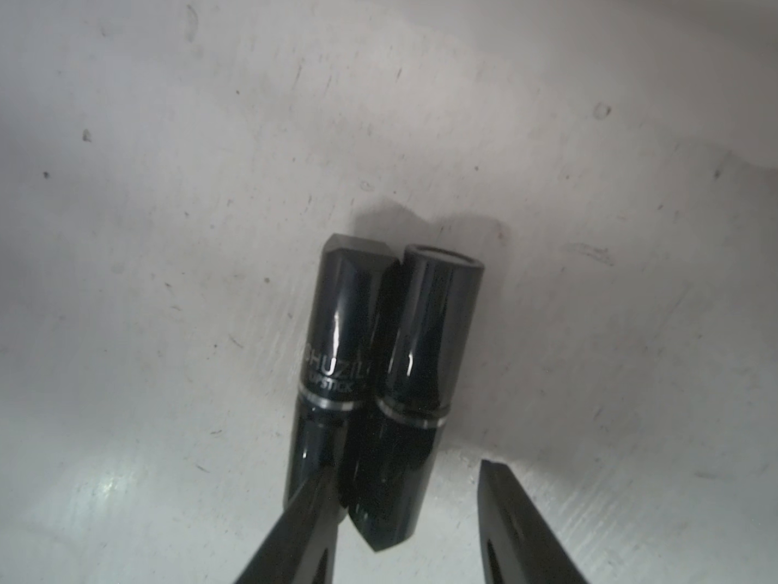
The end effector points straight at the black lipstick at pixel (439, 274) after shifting 9mm to the right and 48mm up.
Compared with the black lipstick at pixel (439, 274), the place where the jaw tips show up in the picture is lower.
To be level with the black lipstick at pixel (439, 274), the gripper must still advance 16mm.
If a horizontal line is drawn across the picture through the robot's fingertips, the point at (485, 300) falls above it.
